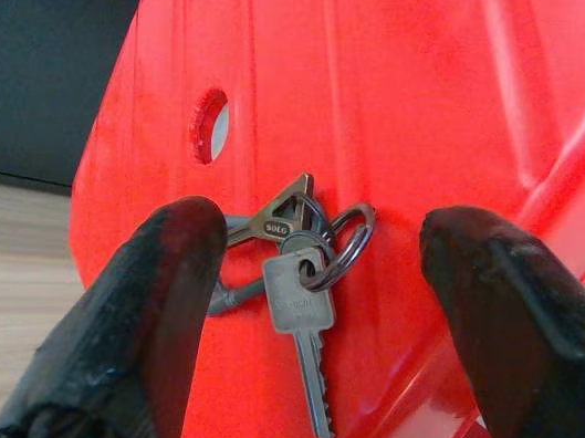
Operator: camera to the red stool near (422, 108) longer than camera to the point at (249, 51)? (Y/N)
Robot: N
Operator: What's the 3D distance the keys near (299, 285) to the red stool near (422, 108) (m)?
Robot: approx. 0.056 m
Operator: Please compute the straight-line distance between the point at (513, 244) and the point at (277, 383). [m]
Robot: approx. 0.082 m
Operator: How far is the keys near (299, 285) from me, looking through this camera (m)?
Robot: approx. 0.116 m
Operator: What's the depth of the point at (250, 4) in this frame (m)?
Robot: approx. 0.178 m
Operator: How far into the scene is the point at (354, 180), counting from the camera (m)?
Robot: approx. 0.124 m
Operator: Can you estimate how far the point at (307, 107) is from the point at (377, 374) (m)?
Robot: approx. 0.085 m
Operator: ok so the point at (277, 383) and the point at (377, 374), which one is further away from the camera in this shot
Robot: the point at (277, 383)
